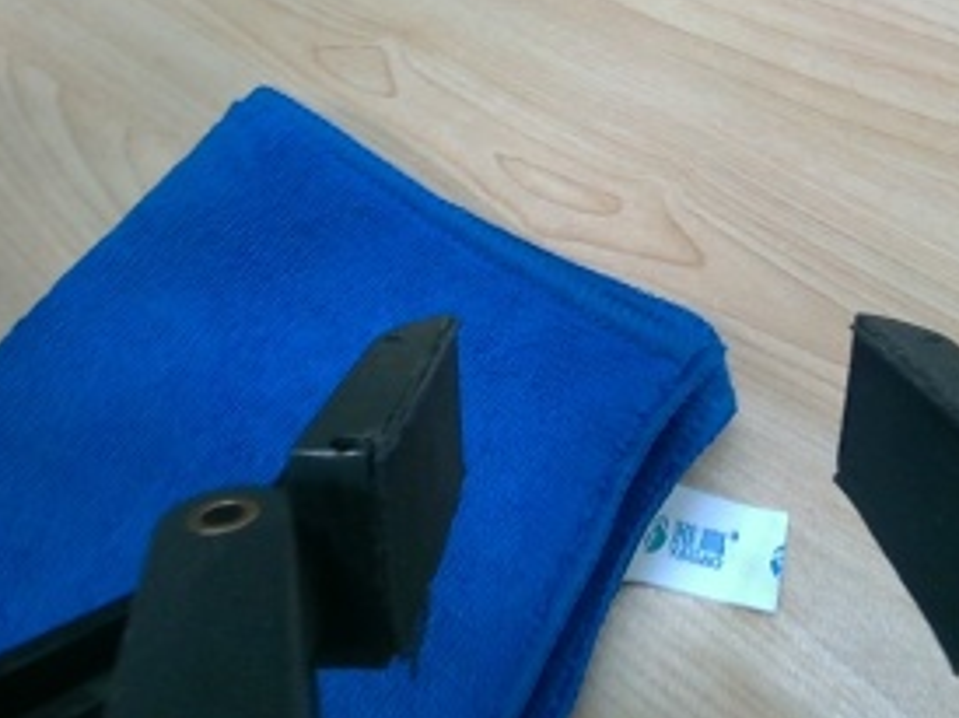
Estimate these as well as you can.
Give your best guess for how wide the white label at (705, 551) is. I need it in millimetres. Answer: ~20 millimetres
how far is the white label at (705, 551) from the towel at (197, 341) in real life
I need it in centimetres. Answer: ~12.4 centimetres
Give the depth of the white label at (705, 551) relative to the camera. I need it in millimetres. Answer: ~155 millimetres
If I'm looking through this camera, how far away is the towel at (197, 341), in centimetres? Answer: ~17.7 centimetres
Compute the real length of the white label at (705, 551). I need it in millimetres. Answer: ~29 millimetres
